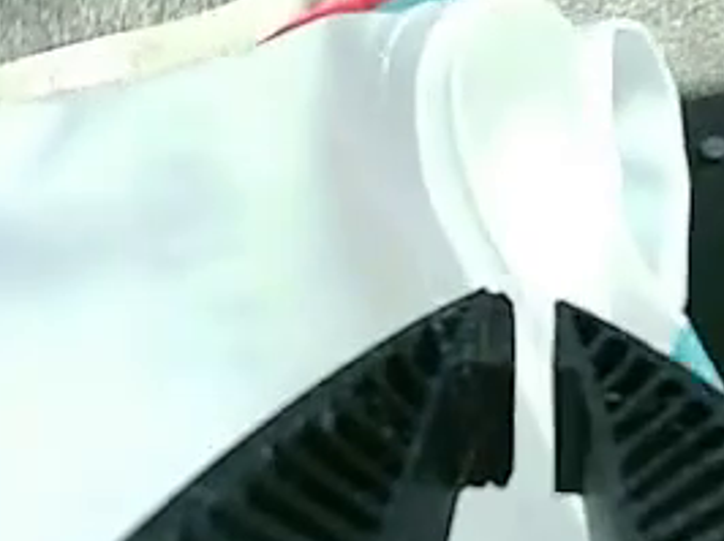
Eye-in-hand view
Distance from camera to the point at (317, 6) minus distance to the point at (227, 509): what is it? A rough figure will do.

Roughly 164 millimetres.

i need the depth for the point at (104, 436)
A rough figure will do.

Roughly 238 millimetres.

Find the depth of the point at (232, 23). A rough figure will do.

Roughly 267 millimetres.

The point at (167, 66) or the point at (412, 468), which one's closer?

The point at (412, 468).

